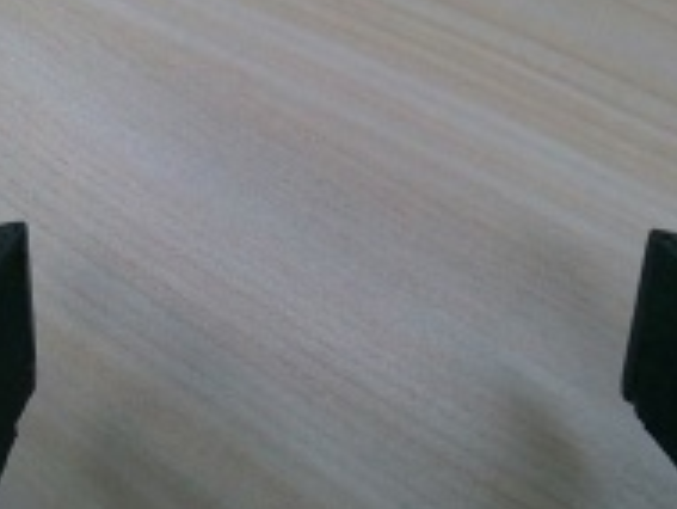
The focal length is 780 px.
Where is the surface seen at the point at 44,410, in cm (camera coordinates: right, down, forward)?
(-4.3, 2.3, 11.2)

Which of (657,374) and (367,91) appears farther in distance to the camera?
(367,91)

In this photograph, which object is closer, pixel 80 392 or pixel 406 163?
pixel 80 392

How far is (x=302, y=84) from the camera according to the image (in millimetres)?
143

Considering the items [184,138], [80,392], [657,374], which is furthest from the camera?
[184,138]

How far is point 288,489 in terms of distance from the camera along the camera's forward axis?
112mm

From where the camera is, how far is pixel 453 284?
0.422 ft

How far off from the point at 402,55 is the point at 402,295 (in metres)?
0.049

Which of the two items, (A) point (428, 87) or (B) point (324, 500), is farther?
(A) point (428, 87)

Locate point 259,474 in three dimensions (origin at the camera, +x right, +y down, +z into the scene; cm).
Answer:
(-1.2, 3.1, 11.2)

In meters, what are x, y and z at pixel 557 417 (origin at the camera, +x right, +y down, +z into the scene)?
(0.032, 0.024, 0.121)

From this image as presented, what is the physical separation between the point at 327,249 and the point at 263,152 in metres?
0.022

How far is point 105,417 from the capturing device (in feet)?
0.370

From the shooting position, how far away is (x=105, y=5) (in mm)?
146

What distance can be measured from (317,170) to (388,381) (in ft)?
0.126

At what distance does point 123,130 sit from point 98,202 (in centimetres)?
1.5

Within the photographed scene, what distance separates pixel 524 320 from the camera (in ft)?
0.418

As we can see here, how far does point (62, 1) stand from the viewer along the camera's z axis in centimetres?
14.5

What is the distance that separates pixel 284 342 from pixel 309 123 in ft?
0.135

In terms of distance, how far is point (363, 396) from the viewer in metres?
0.119

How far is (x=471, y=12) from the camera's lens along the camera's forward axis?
155 mm

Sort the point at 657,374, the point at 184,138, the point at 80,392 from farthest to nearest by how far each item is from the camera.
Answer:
the point at 184,138, the point at 80,392, the point at 657,374
